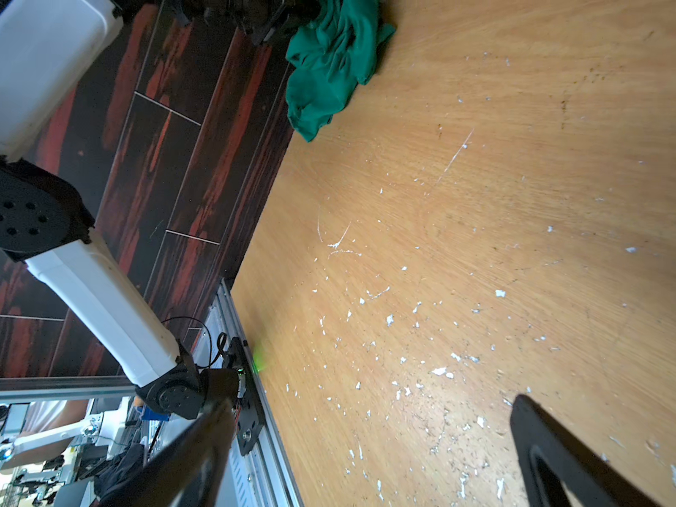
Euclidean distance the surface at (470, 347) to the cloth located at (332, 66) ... 41.7 cm
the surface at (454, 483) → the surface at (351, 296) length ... 19.3 cm
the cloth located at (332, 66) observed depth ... 43.4 cm
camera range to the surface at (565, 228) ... 18.4 cm
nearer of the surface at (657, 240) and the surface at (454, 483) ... the surface at (657, 240)
